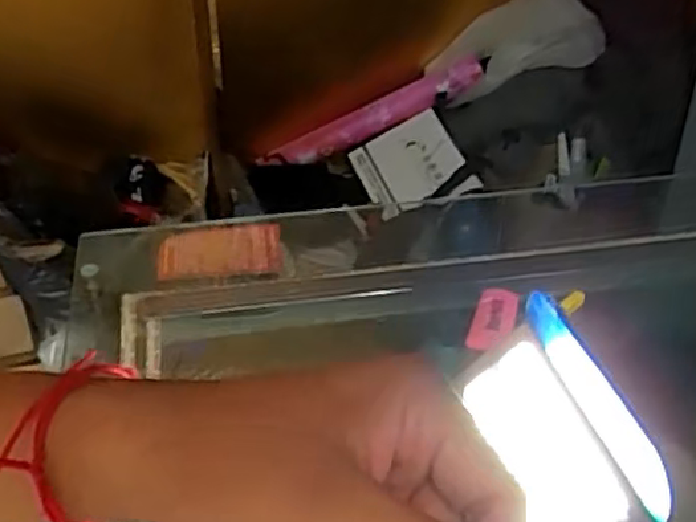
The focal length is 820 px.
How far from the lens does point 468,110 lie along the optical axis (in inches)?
81.70

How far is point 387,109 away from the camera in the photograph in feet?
7.018

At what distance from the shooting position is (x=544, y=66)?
1.928 m

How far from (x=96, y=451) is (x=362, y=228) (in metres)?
1.680

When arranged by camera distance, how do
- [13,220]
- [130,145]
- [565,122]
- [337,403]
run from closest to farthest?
[337,403], [13,220], [565,122], [130,145]

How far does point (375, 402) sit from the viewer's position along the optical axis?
9.90 inches

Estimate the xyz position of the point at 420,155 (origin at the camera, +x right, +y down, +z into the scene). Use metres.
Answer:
(0.184, -0.266, 2.091)

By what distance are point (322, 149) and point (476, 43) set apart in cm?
47.1

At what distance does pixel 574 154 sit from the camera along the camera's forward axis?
2.058 meters

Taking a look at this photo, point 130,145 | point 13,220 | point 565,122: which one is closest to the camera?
point 13,220

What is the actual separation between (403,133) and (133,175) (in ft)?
2.250

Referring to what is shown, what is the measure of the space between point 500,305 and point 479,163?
1.294m

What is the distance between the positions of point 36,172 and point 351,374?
5.669 ft

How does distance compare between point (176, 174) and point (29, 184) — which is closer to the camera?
point (29, 184)

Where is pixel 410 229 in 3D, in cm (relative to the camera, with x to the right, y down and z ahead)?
(14.6, -7.3, 194.0)

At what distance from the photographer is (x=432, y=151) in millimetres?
2084

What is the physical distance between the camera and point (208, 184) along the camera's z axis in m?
1.985

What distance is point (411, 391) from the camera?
0.255 meters

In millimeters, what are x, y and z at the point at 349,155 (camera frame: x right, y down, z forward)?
(3, -275, 2151)

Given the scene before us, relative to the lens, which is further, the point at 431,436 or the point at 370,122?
the point at 370,122

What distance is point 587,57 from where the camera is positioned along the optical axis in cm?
191.9

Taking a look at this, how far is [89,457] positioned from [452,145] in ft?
6.250

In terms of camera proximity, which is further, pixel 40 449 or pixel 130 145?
pixel 130 145
